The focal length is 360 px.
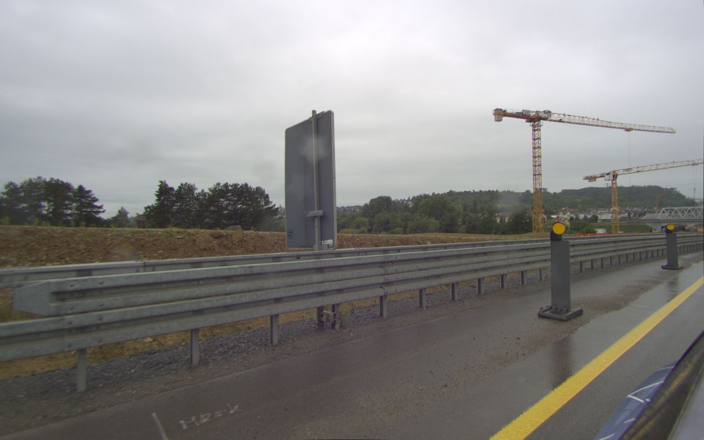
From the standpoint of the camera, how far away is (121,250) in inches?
394

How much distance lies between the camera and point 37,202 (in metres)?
74.5

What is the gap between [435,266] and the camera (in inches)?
258

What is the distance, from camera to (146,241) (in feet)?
35.4

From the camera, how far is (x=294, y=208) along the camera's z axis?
20.0ft

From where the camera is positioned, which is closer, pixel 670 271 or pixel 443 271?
pixel 443 271

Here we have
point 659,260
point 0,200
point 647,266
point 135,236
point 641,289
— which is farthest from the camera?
point 0,200

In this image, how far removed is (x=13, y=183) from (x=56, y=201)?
431 inches

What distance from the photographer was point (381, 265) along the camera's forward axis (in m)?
5.70

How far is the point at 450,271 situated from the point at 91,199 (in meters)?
93.2

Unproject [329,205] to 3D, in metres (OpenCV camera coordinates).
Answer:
(-0.28, -0.15, 5.47)

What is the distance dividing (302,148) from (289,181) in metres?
0.59

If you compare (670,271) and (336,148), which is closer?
(336,148)

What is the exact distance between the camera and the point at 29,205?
7378cm

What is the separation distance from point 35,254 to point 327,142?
27.7ft

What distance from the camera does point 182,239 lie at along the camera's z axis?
11.5 meters

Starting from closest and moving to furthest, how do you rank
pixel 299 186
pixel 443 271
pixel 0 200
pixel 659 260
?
pixel 299 186
pixel 443 271
pixel 659 260
pixel 0 200

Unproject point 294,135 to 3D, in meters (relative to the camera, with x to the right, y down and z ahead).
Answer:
(-0.90, -1.31, 6.16)

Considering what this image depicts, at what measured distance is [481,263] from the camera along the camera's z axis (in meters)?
7.52

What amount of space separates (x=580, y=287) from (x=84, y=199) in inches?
3733

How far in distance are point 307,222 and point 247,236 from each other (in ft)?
25.0

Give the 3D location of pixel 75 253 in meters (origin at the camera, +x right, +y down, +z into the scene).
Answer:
(-7.13, 0.96, 9.55)
